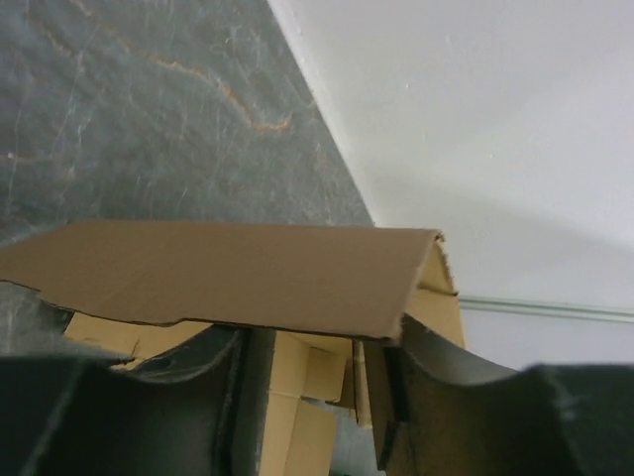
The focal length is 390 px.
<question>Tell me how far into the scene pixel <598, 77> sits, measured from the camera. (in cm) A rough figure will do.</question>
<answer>40</answer>
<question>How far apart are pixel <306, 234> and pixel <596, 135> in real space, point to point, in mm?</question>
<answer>481</answer>
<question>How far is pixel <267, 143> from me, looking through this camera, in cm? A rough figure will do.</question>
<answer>37</answer>
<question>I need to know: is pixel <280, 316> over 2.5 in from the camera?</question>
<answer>Yep.</answer>
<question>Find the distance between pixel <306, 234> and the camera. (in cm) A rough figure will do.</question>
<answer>14</answer>
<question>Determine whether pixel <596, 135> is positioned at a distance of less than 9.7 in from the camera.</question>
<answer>Nope.</answer>
